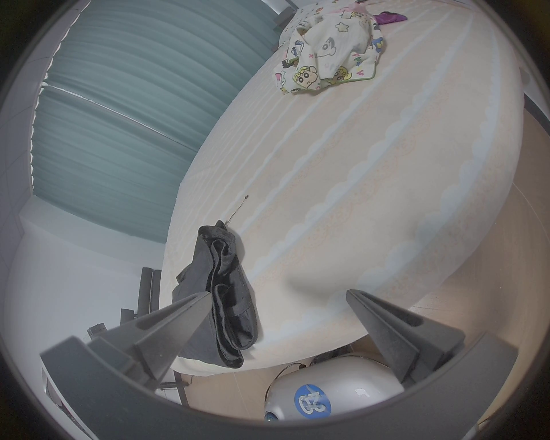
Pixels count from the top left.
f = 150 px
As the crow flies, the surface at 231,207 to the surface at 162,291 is 26.6 inches.
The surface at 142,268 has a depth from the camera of 63.7 inches.
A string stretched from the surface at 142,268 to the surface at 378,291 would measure 101.1 inches.
